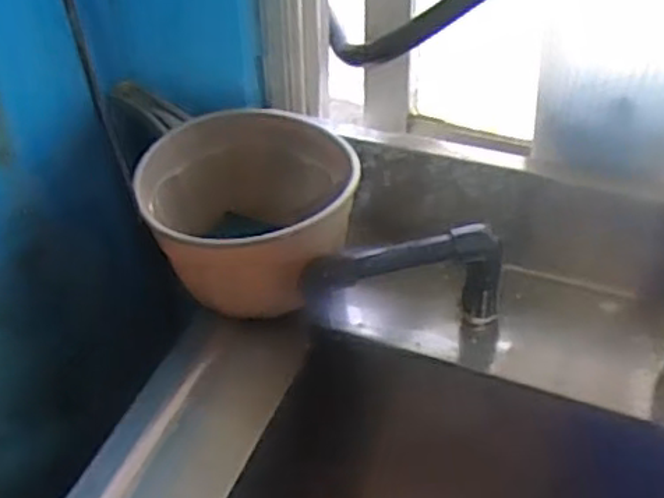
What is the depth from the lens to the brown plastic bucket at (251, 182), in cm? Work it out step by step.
Opposite edges: (132, 180), (360, 180)
Actual span across the line of sight ≈ 18.8 cm
Span in pixels = 360 - 132 = 228 px
Focal length ≈ 800 px
Distance = focal length · actual span / span in pixels = 800 · 18.8 / 228 = 66.0 cm
